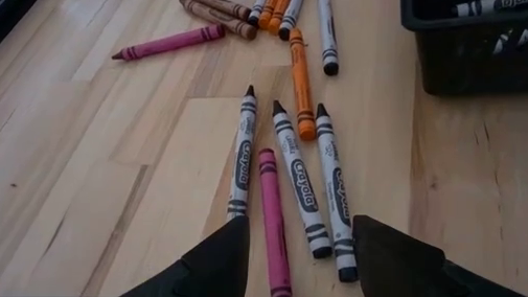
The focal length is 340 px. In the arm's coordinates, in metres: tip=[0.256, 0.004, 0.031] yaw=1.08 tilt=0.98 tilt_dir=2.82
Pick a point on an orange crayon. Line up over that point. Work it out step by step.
Orange crayon: pixel (300, 73)
Where the gripper would land: (323, 272)
Gap right in the image ≈ -0.003 m
Gap up in the image ≈ 0.112 m
Image right, in the arm's axes = (cos(yaw), sin(yaw)) = (cos(1.08), sin(1.08)) = (0.471, 0.882)
Image up, in the arm's axes = (-sin(yaw), cos(yaw)) = (-0.882, 0.471)
Move = gap right · image right + gap up · image up = -0.003 · (0.471, 0.882) + 0.112 · (-0.882, 0.471) = (-0.100, 0.050) m
New position = tip + move = (0.256, 0.004) + (-0.100, 0.050) = (0.156, 0.054) m
Length of the move = √((-0.100)² + 0.050²) = 0.112 m
Lined up to begin with (within 0.02 m)? 0.112 ≥ 0.02, so no
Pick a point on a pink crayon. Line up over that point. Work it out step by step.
Pink crayon: pixel (277, 254)
Where the gripper would land: (323, 272)
Gap right in the image ≈ -0.018 m
Gap up in the image ≈ 0.008 m
Image right, in the arm's axes = (cos(yaw), sin(yaw)) = (cos(1.08), sin(1.08)) = (0.471, 0.882)
Image up, in the arm's axes = (-sin(yaw), cos(yaw)) = (-0.882, 0.471)
Move = gap right · image right + gap up · image up = -0.018 · (0.471, 0.882) + 0.008 · (-0.882, 0.471) = (-0.016, -0.012) m
New position = tip + move = (0.256, 0.004) + (-0.016, -0.012) = (0.240, -0.008) m
Length of the move = √((-0.016)² + (-0.012)²) = 0.02000 m
Lined up to begin with (within 0.02 m)? 0.02000 ≥ 0.02, so no
